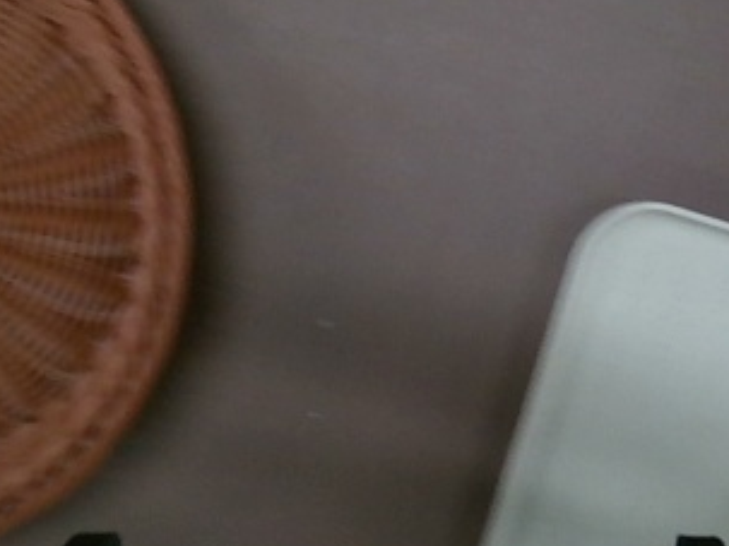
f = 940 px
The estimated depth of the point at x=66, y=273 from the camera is 43.4 centimetres.
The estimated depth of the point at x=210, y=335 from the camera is 44.2 centimetres.
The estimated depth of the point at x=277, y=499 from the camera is 44.5 centimetres.
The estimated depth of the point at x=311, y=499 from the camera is 44.2 centimetres.
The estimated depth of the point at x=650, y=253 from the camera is 40.4 centimetres.
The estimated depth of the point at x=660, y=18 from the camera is 39.7 centimetres.
